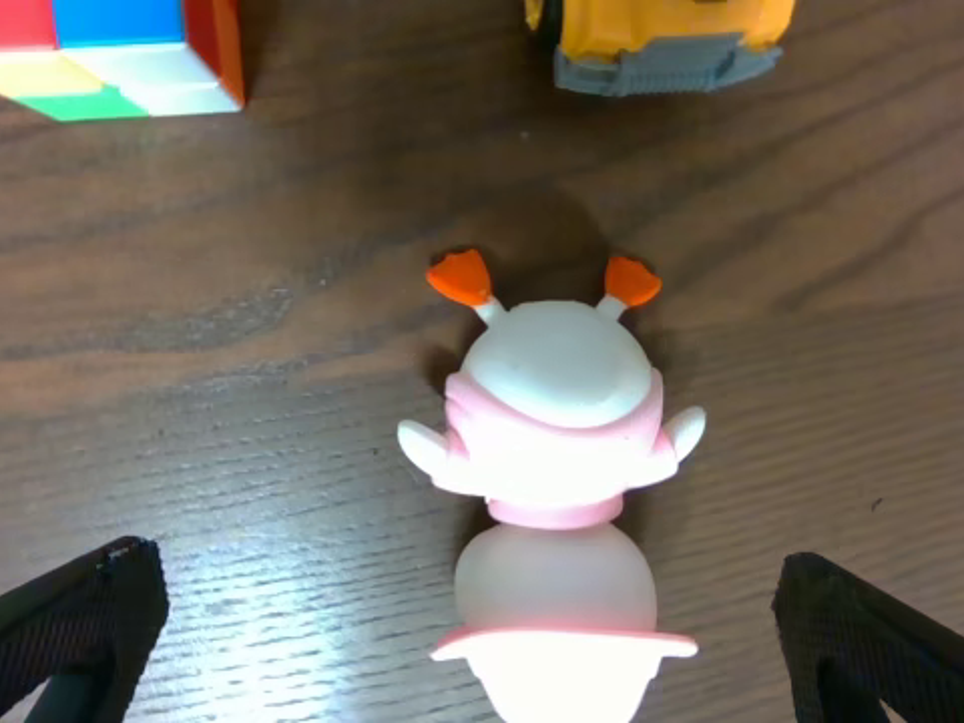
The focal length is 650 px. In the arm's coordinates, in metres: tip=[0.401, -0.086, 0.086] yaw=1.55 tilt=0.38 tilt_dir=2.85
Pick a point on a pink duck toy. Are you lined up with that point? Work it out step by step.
Pink duck toy: at (557, 440)
Spot straight below the gripper: (436, 481)
Error right in the picture ≈ 0.026 m
Error up in the picture ≈ 0.014 m
Picture right, in the arm's axes = (cos(yaw), sin(yaw)) = (cos(1.55), sin(1.55)) = (0.021, 1.000)
Picture up, in the arm's axes = (-sin(yaw), cos(yaw)) = (-1.000, 0.021)
Move = error right × picture right + error up × picture up = 0.026 × (0.021, 1.000) + 0.014 × (-1.000, 0.021) = (-0.013, 0.026) m
Goal = tip + move = (0.401, -0.086) + (-0.013, 0.026) = (0.388, -0.060) m
Distance to move = √((-0.013)² + 0.026²) = 0.029 m
Lined up (within 0.02 m)? 0.029 ≥ 0.02, so no
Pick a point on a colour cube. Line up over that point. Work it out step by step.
Colour cube: at (89, 59)
Spot straight below the gripper: (436, 481)
Error right in the picture ≈ -0.073 m
Error up in the picture ≈ 0.093 m
Picture right, in the arm's axes = (cos(yaw), sin(yaw)) = (cos(1.55), sin(1.55)) = (0.021, 1.000)
Picture up, in the arm's axes = (-sin(yaw), cos(yaw)) = (-1.000, 0.021)
Move = error right × picture right + error up × picture up = -0.073 × (0.021, 1.000) + 0.093 × (-1.000, 0.021) = (-0.095, -0.071) m
Goal = tip + move = (0.401, -0.086) + (-0.095, -0.071) = (0.306, -0.157) m
Distance to move = √((-0.095)² + (-0.071)²) = 0.119 m
Lined up already (within 0.02 m)? 0.119 ≥ 0.02, so no
